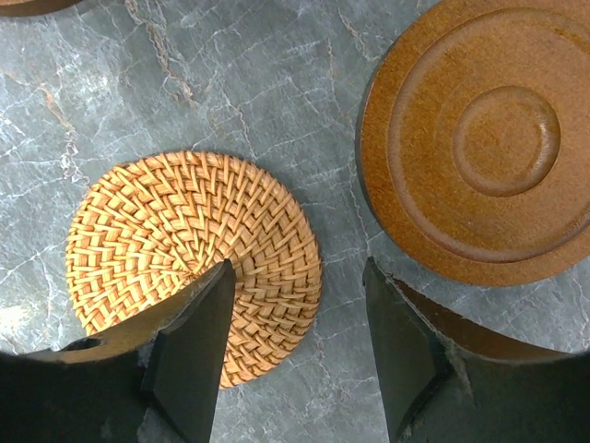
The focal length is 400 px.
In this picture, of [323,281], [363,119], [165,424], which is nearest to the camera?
[165,424]

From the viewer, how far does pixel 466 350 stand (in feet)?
0.217

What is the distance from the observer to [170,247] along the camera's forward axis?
15.2cm

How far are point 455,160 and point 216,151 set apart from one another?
0.299 ft

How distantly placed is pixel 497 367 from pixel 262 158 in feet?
0.394

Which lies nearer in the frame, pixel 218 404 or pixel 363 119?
pixel 363 119

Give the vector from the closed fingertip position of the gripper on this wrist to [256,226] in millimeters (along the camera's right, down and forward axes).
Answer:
(-16, -15, 2)

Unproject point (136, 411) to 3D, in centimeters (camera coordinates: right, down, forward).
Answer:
(-2.6, 3.1, 6.4)

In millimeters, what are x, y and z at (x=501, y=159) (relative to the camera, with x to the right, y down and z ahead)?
(79, -24, 150)

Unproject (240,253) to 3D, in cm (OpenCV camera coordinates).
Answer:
(-2.1, 1.2, 15.3)

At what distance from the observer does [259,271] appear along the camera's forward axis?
15.4cm

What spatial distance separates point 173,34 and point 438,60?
0.096m

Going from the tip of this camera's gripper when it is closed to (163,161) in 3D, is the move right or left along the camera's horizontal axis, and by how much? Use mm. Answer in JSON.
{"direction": "left", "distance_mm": 50}

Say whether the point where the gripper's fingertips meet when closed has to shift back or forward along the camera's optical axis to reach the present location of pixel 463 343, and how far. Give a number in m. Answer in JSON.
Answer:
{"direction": "back", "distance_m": 0.077}

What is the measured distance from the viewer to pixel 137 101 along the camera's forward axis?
0.495ft

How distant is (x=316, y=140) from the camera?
0.153m

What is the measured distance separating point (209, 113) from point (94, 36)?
50mm

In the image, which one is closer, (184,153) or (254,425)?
(184,153)

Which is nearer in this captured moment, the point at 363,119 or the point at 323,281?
the point at 363,119

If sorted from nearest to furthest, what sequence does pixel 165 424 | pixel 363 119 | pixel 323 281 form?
pixel 165 424
pixel 363 119
pixel 323 281

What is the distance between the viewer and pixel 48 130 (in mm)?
152

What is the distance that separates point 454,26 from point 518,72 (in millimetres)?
29

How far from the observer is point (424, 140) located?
0.145 meters

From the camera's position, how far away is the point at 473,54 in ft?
0.456

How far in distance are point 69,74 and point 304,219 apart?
103 mm

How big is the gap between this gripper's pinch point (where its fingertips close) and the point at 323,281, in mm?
18

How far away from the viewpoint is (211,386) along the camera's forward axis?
114mm
